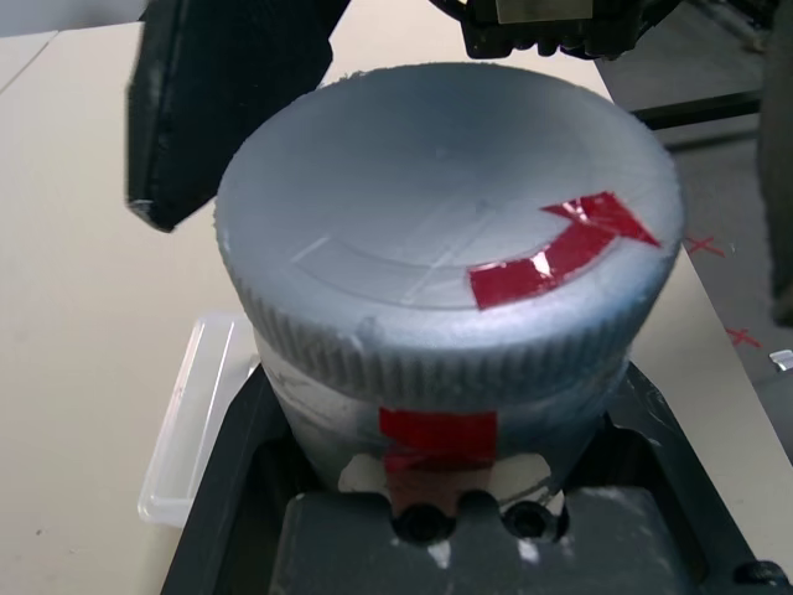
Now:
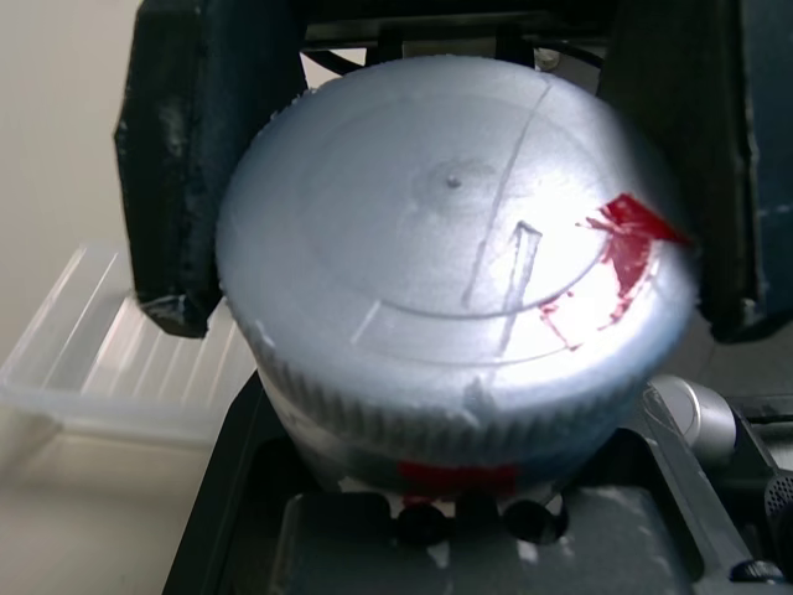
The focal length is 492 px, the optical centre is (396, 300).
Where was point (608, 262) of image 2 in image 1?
moved
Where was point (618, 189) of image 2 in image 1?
moved
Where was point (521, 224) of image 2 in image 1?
moved
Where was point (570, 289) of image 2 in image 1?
moved
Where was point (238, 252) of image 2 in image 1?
moved
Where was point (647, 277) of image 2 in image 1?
moved
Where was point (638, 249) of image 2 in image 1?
moved
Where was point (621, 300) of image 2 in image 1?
moved
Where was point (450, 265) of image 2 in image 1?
moved
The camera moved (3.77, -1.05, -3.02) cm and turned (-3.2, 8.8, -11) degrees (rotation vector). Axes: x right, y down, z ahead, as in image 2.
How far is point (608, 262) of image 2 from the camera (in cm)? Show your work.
Match in image 1: it moved, so can't triangulate
Depth ≈ 5.5 cm
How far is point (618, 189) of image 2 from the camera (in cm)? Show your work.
Match in image 1: it moved, so can't triangulate
Depth ≈ 6.1 cm
